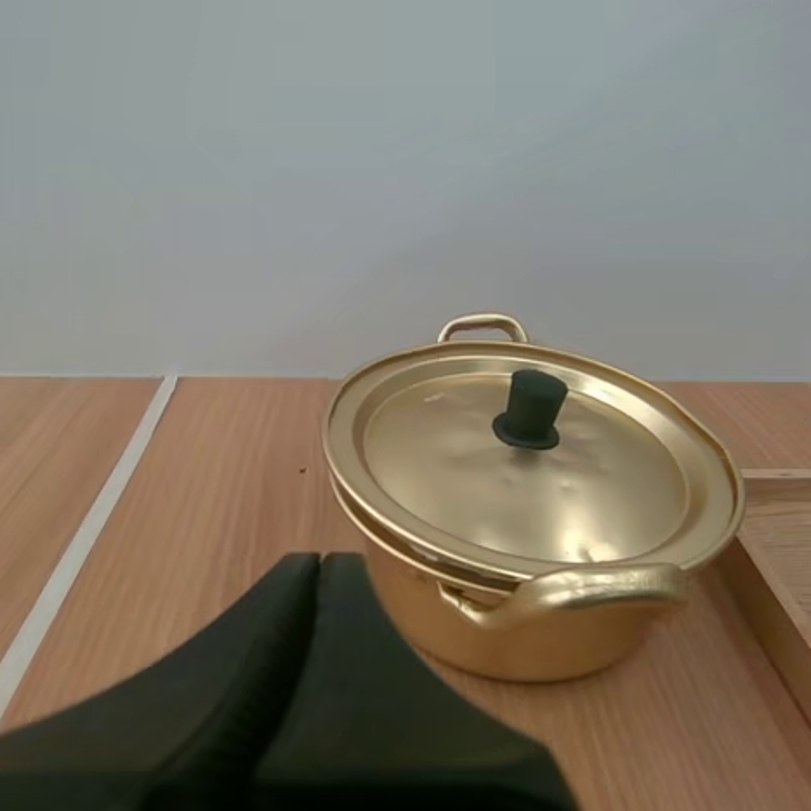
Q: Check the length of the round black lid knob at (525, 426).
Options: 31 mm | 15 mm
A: 31 mm
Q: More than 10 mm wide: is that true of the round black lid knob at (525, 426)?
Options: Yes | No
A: Yes
